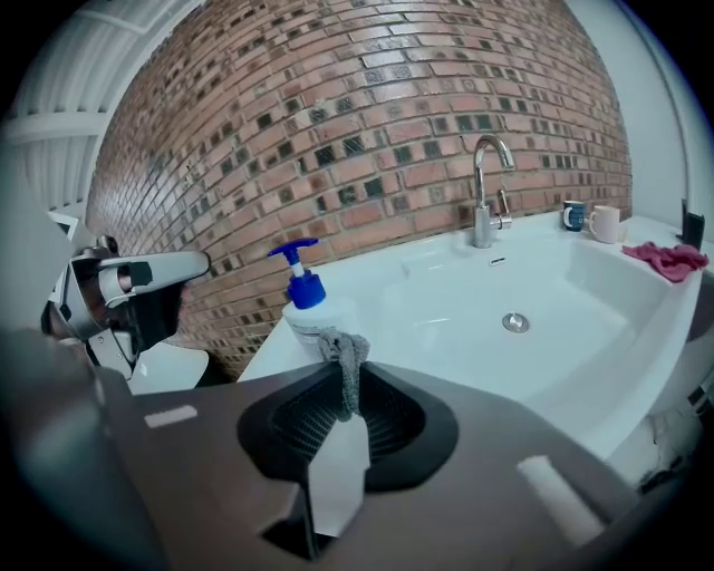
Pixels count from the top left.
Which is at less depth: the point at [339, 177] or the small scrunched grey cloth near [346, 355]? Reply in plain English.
Looks like the small scrunched grey cloth near [346, 355].

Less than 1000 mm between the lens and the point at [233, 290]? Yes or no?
yes

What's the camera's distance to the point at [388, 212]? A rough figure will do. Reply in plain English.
Its depth is about 429 mm.

